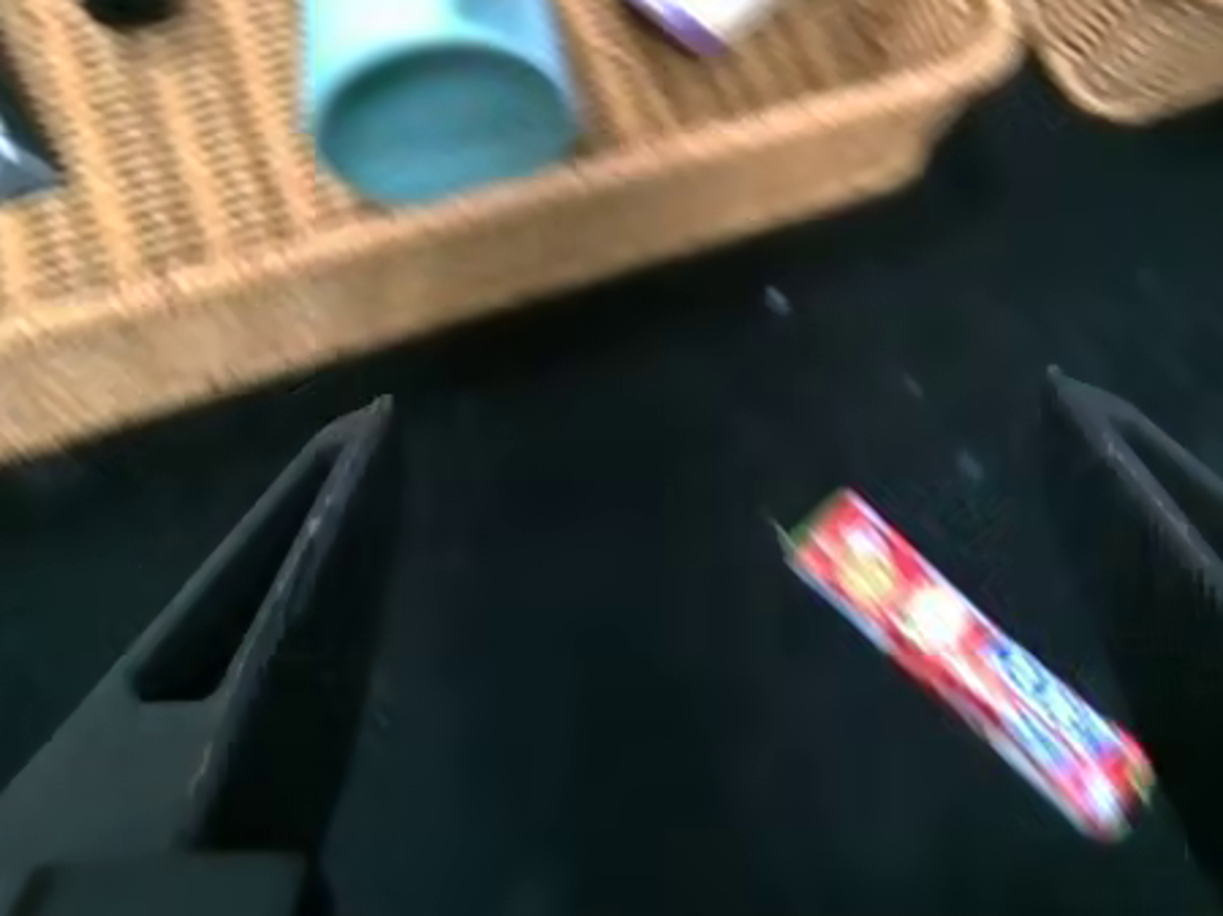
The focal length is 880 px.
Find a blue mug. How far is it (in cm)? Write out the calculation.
Location: (436, 99)
Edge pixels: (305, 81), (569, 81)
Apparent size = 569 − 305 = 264 px
Actual size ≈ 7.1 cm
Distance = focal length × actual size ÷ apparent size = 880 × 7.1 ÷ 264 = 23.7 cm
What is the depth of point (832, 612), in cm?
28.8
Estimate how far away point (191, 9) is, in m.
0.30
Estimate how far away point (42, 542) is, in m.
0.25
